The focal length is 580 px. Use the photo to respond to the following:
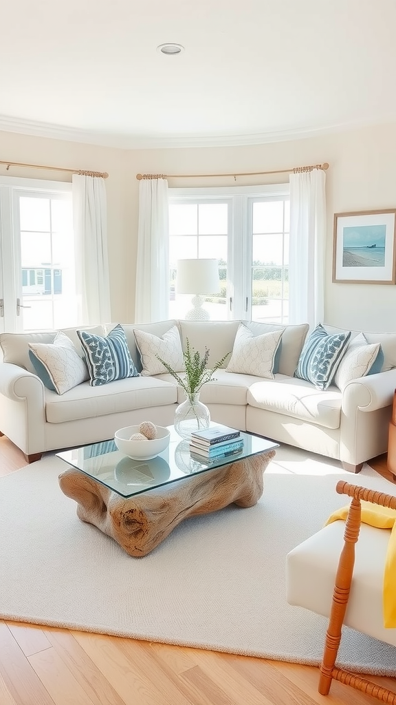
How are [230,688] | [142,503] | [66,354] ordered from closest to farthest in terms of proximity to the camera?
[230,688] → [142,503] → [66,354]

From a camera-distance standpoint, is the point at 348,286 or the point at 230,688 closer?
the point at 230,688

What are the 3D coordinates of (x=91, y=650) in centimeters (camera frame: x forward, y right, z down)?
(211, -39, 109)

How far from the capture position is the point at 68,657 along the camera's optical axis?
208 centimetres

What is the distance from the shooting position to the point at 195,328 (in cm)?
534

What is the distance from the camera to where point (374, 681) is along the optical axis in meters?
1.96

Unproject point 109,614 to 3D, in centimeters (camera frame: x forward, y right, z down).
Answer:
(232, -35, 105)

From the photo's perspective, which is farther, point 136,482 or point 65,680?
point 136,482

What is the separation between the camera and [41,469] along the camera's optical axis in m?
3.95

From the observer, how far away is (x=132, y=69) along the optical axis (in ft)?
12.7

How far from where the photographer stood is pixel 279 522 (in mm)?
3170

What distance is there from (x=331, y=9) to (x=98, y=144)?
3316mm

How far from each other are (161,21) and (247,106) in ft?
5.59

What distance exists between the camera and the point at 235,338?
5.16 meters

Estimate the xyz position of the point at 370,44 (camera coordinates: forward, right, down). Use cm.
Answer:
(343, 103, -183)

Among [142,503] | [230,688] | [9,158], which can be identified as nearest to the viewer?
[230,688]

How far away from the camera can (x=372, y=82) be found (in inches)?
162

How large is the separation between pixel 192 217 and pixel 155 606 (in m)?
4.46

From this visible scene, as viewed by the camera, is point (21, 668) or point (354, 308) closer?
point (21, 668)

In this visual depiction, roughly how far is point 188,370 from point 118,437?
55 centimetres

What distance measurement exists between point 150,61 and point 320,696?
141 inches

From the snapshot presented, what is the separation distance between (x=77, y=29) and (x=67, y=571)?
288cm

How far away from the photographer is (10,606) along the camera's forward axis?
2.36 meters
